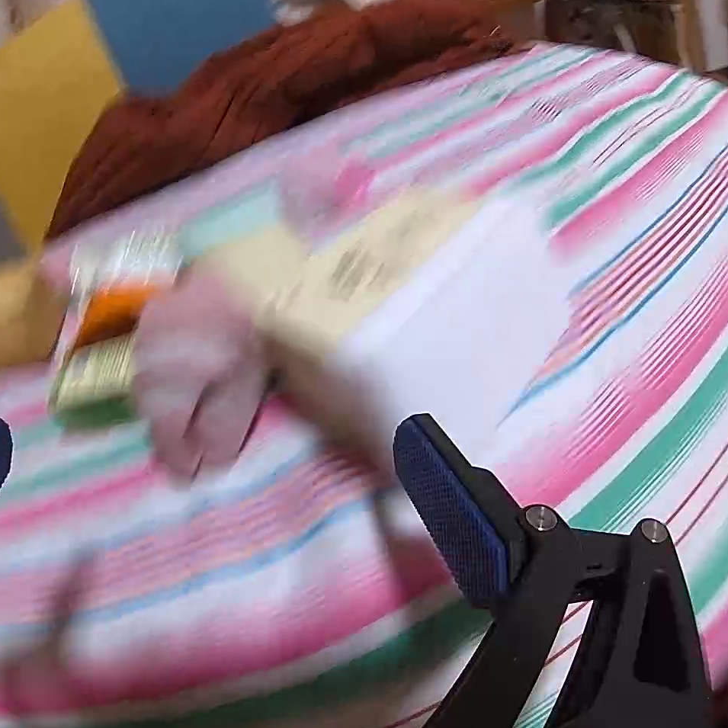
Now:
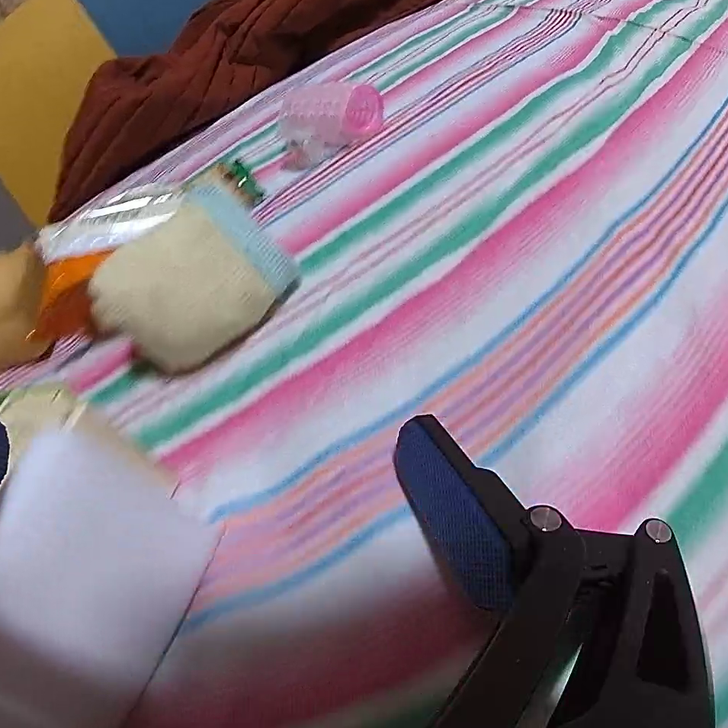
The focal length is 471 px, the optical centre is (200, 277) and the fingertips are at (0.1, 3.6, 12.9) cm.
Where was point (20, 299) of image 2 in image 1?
[25, 310]
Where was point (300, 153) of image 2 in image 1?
[292, 213]
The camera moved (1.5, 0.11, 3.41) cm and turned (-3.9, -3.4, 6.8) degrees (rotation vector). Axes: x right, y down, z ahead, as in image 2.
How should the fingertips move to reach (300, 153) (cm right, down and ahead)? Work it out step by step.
In image 1: (292, 213)
Lens distortion: too large to triangulate
Estimated depth ≈ 27.8 cm
Right of the camera ≈ 6.2 cm
Down from the camera ≈ -7.7 cm
From the fingertips = (right, down, depth) - fingertips = (6.2, -7.7, 27.8) - (0.1, 3.6, 12.9) = (6.1, -11.3, 14.9) cm
Is that point where the fingertips would close? no
